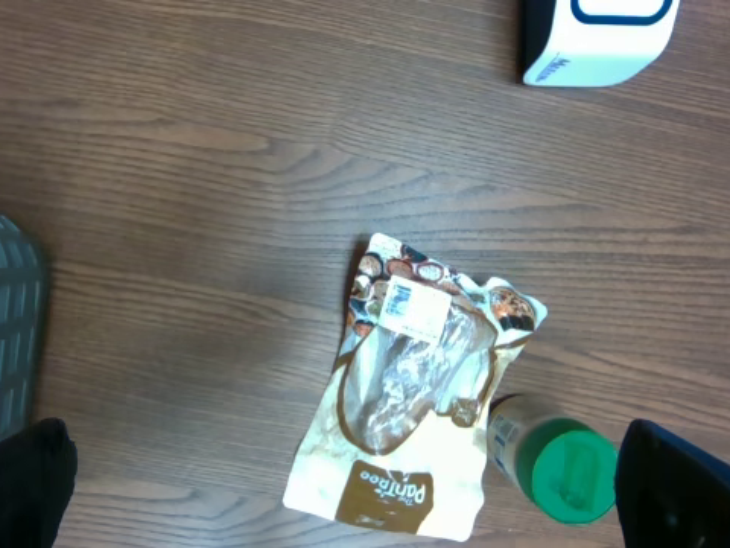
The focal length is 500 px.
The difference in camera distance, the point at [558, 367] minus the point at [654, 25], is 7 cm.
The 3D distance between the point at [449, 215] and the point at [558, 367] comes to 16 cm.
The point at [449, 215] has a depth from the camera of 41 cm.
Between the point at [19, 256] and the point at [391, 23], the one lying at greater depth is the point at [391, 23].
The Euclidean distance from the point at [391, 23] to the point at [654, 25] measures 19 cm.
From the lens, the point at [377, 332] is about 37 cm away.
In this image, the depth of the point at [402, 314] is roughly 37 cm.
